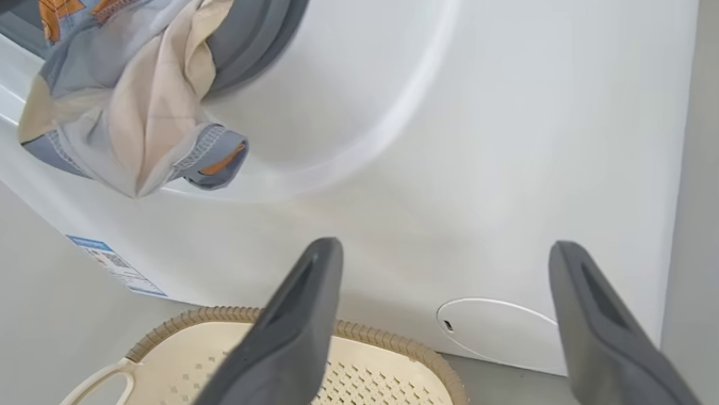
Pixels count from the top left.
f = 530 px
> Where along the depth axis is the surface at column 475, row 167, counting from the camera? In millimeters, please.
about 251 mm
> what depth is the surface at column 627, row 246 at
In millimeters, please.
about 249 mm
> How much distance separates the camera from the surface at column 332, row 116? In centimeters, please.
about 28.9 cm
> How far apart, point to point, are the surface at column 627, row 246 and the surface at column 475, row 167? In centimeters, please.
about 8.8 cm
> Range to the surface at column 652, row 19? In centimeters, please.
about 16.1 cm
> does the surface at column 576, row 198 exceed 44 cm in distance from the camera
no
